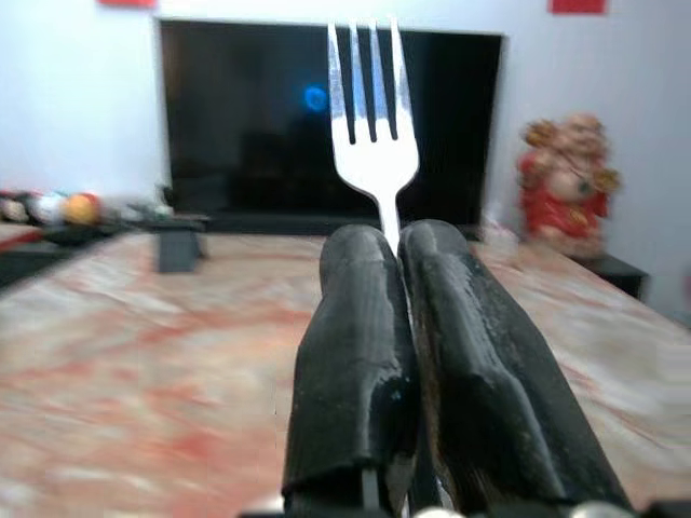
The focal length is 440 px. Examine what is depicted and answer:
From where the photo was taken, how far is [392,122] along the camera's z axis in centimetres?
13.6

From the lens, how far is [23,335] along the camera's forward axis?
1.593 ft

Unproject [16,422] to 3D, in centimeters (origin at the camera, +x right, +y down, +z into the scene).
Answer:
(-26.3, 13.8, 34.7)

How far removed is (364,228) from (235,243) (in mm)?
811

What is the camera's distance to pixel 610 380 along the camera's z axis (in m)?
0.429

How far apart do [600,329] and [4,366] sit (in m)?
0.671

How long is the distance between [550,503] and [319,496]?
0.037m

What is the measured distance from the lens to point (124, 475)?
0.297m

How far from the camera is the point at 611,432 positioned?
354 millimetres

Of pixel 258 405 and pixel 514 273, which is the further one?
pixel 514 273

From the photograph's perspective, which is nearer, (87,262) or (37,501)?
(37,501)

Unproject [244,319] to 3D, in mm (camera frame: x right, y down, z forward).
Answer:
(-122, 84, 534)

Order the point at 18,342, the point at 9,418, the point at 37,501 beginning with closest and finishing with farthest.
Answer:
the point at 37,501 → the point at 9,418 → the point at 18,342

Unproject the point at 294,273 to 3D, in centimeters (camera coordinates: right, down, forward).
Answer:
(-8.0, 3.4, 70.7)

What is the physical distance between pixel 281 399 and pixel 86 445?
5.96 inches

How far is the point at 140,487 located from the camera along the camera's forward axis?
0.288m

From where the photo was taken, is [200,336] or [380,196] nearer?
[380,196]

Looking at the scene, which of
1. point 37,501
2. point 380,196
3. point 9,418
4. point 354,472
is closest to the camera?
point 354,472

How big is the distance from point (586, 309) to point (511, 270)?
178 millimetres

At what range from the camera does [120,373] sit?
415 millimetres

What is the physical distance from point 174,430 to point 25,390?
160 millimetres

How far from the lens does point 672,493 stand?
0.969 feet

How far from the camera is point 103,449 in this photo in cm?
32.0
